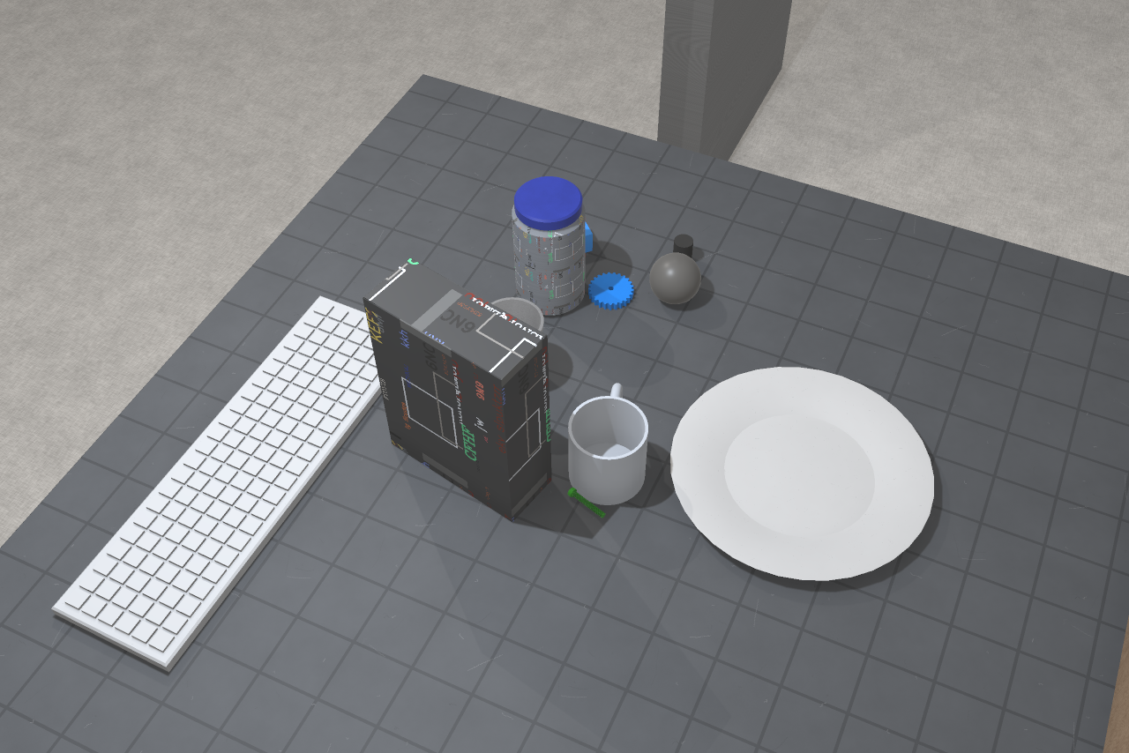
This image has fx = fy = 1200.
Guess how far the keyboard seen at (x=229, y=490) is from the lens. Report lengths in metres.
1.2

Before the grasp: does the ball seen at (x=675, y=278) fit within a 0.1 m grip aperture? Write 1 for yes and 0 for no.
1

What is the distance between the camera and the mug seen at (x=608, y=437) (metres)?
1.2

